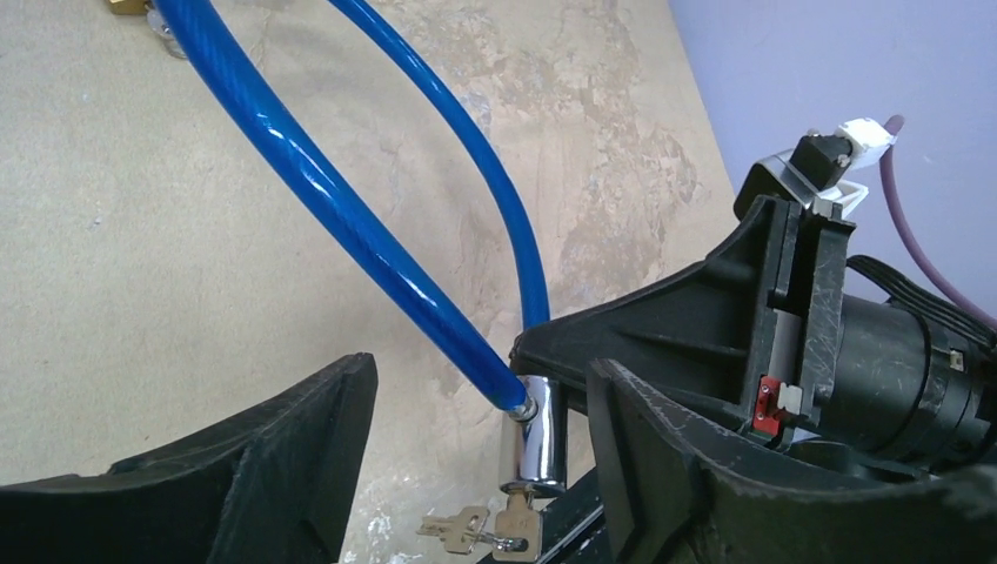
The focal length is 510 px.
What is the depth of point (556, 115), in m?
0.425
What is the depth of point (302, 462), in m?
0.094
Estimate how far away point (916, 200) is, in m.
0.509
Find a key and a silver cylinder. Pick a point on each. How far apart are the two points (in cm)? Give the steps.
Key: at (517, 519), depth ≈ 17.0 cm
Silver cylinder: at (534, 440), depth ≈ 17.6 cm
Offset across the image ≈ 2.6 cm
Depth offset = 17.6 - 17.0 = 0.6 cm
Straight-line distance = sqrt(offset across the image^2 + depth offset^2) = sqrt(2.6^2 + 0.6^2) = 2.7 cm
